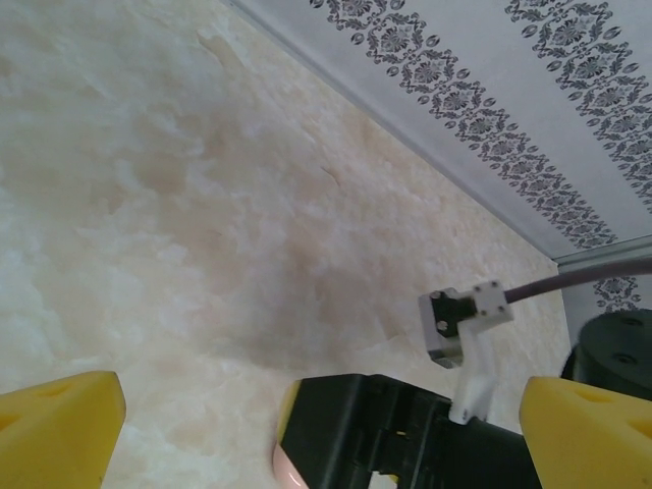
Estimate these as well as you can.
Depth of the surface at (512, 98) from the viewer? I'd say 49.1 cm.
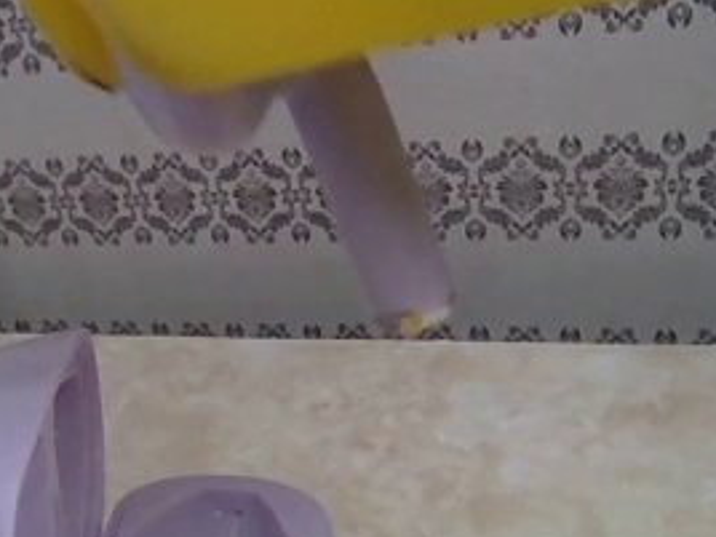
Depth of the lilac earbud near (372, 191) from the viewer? I'd say 7.0 cm.
